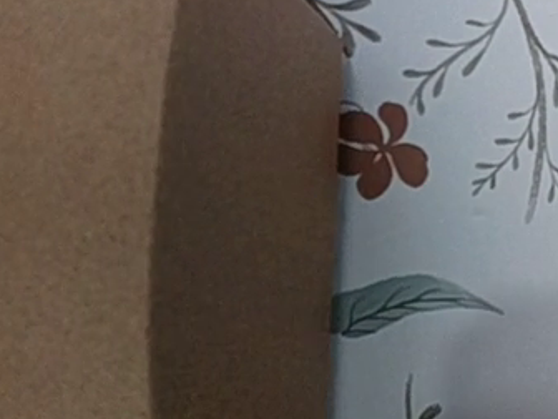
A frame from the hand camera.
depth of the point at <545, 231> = 8.7cm
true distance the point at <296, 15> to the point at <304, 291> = 4.4cm
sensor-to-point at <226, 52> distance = 7.0cm
